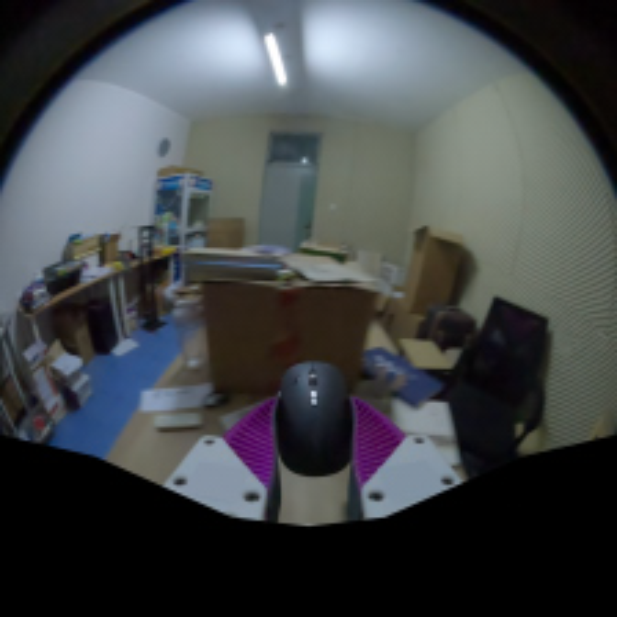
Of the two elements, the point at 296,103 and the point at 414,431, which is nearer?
the point at 414,431

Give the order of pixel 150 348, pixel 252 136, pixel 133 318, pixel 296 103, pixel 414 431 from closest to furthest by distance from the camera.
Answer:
pixel 414 431 → pixel 150 348 → pixel 133 318 → pixel 296 103 → pixel 252 136

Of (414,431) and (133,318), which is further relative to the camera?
(133,318)

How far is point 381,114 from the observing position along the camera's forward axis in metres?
2.657

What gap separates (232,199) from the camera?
345.7 cm

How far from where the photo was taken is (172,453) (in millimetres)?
374

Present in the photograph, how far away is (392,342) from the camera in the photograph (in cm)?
247.0

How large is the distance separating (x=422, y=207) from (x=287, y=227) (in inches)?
80.17

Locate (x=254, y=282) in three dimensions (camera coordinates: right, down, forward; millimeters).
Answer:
(-117, -55, 511)

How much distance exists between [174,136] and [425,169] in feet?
12.977

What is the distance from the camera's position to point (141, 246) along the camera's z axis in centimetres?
206.4

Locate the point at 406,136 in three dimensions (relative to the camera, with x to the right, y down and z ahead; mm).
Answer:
(1601, -2823, 2951)

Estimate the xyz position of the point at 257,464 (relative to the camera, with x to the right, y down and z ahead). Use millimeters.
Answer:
(-21, 64, 82)

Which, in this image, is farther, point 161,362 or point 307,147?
point 307,147

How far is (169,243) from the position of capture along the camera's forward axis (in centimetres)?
292.4

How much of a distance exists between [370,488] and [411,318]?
2.190 metres

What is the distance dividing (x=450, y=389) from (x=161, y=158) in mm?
4339

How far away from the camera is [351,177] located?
326.4cm

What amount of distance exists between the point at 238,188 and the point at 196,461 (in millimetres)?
4010

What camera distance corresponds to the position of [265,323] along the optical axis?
0.536 metres

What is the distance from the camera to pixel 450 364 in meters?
1.365

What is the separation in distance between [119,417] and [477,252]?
3080mm

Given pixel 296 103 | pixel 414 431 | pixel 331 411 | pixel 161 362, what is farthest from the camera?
pixel 296 103
